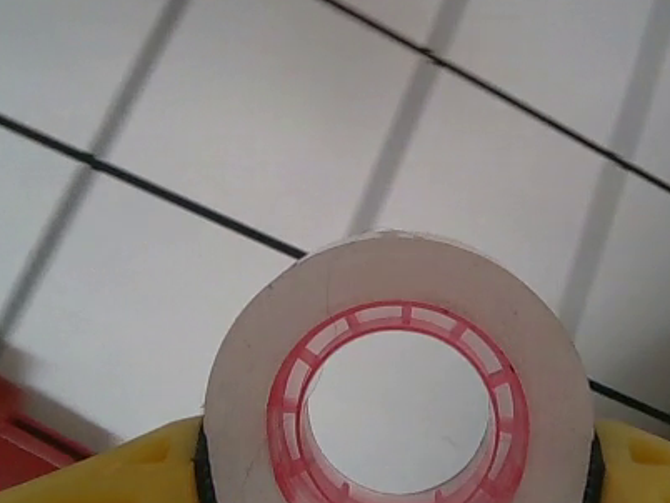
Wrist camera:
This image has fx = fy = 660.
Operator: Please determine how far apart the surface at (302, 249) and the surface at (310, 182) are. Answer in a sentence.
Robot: It comes to 3cm.
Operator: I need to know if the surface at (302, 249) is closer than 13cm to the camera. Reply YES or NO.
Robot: NO
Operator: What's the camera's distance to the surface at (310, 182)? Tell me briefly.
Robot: 26cm from the camera.
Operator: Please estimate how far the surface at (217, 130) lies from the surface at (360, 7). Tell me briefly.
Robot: Around 8cm, point to point.
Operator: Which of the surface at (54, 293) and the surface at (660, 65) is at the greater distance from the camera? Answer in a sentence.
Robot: The surface at (660, 65) is more distant.
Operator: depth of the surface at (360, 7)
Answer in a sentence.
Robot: I'd say 27cm.
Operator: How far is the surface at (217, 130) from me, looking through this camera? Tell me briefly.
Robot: Roughly 25cm.
